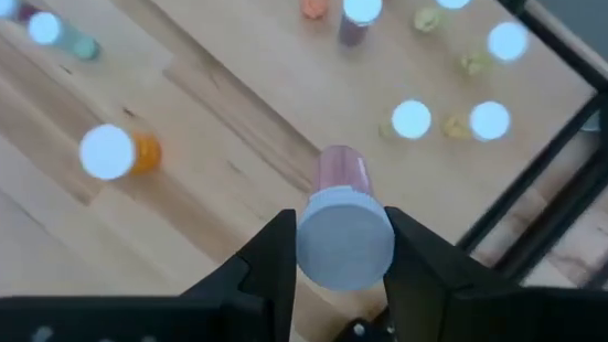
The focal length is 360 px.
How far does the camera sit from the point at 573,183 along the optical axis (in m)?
0.34

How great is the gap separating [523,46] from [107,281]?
0.42 m

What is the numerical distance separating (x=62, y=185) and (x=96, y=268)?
0.09 m

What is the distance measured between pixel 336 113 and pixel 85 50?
0.25m

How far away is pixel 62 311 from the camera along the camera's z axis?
1.39 inches

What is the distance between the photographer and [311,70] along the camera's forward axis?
0.31 metres

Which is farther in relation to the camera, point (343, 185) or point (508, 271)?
point (508, 271)

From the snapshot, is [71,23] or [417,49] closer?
[417,49]

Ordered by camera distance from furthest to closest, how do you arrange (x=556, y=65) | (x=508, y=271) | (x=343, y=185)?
(x=508, y=271), (x=556, y=65), (x=343, y=185)

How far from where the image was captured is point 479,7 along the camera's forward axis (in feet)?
0.99

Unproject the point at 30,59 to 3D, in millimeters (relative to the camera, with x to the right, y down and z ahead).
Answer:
(-277, -113, 354)

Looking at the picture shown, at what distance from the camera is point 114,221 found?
0.36 m

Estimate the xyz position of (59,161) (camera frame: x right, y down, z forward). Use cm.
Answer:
(-24.9, -1.0, 35.9)

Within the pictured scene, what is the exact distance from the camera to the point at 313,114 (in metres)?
0.31

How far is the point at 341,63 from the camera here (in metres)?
0.31

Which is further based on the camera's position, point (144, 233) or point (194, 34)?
point (144, 233)

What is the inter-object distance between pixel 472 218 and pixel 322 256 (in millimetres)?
263

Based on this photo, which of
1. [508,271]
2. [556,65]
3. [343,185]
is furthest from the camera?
[508,271]

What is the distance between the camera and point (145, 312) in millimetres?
35

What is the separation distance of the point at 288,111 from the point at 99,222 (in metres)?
0.23

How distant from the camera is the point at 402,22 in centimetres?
30.5

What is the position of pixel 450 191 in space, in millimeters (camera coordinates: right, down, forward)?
(127, 18, 312)

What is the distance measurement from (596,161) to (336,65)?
0.26m
